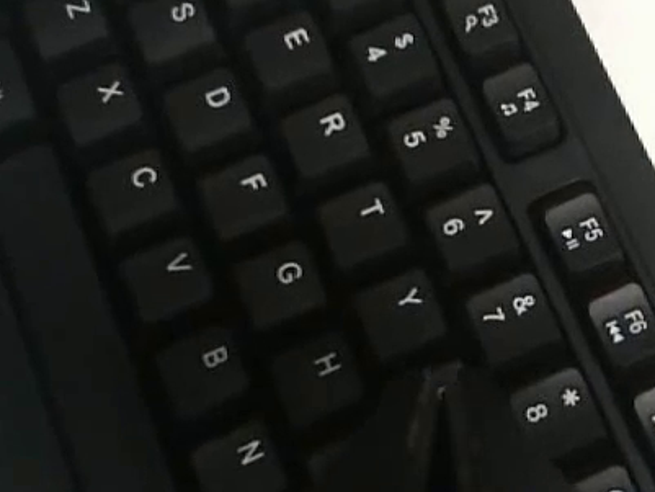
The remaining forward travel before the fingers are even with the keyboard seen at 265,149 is 5.3 centimetres.
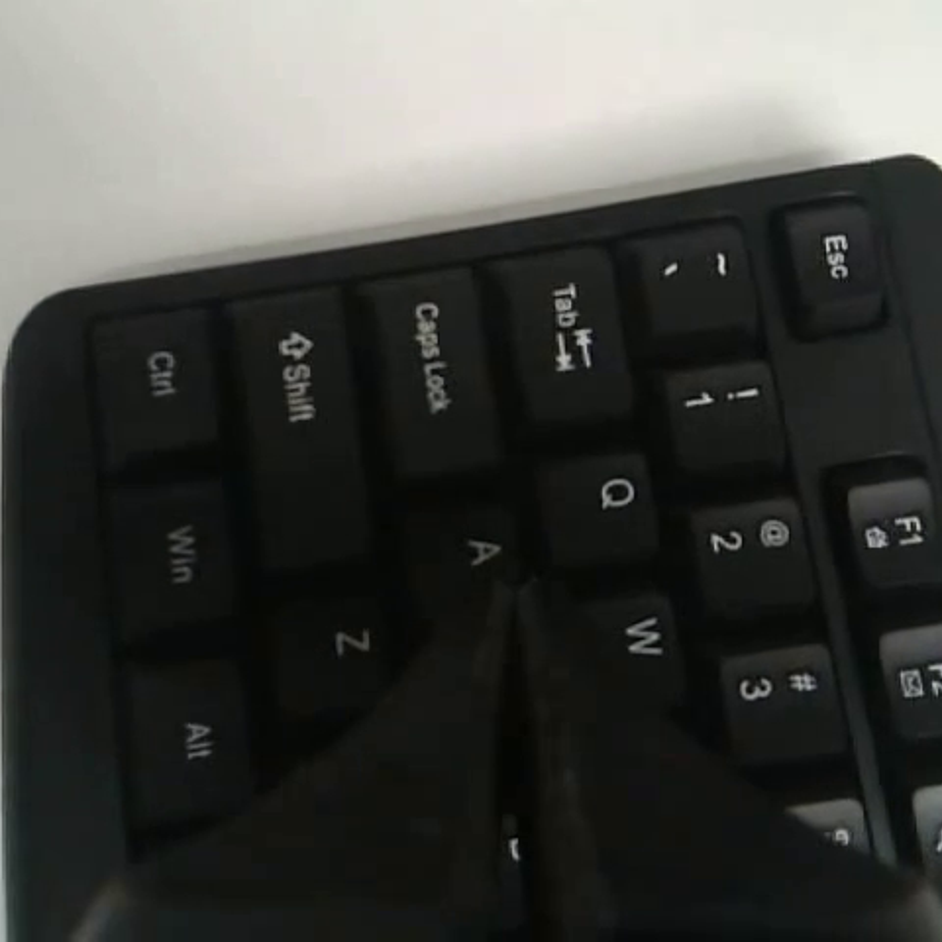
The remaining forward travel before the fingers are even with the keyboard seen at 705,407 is 2.2 centimetres.
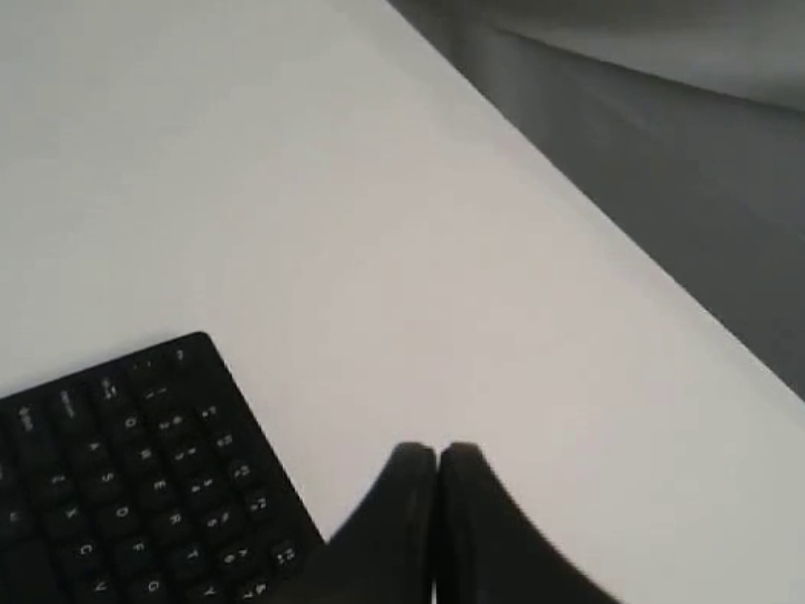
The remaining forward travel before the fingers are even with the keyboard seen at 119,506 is 19.5 centimetres.
